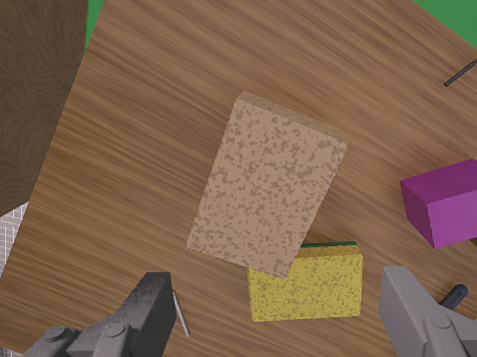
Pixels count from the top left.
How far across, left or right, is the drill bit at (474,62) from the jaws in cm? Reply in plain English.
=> 14.6 cm right or so.
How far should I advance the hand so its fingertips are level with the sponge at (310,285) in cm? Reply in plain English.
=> 13.8 cm.
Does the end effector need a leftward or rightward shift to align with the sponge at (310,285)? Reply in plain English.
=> Right, that's it.
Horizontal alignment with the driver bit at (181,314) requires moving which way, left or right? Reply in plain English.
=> I'm going with left.
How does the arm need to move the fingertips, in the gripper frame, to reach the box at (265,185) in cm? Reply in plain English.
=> Travel 0.6 cm left, 0.6 cm up and 9.7 cm forward.
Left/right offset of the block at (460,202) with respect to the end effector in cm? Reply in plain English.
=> It comes to 12.6 cm right.
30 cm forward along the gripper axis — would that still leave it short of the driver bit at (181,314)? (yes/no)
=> no
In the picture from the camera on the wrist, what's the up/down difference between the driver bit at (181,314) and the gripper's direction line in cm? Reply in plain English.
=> 14.2 cm down in the wrist view.
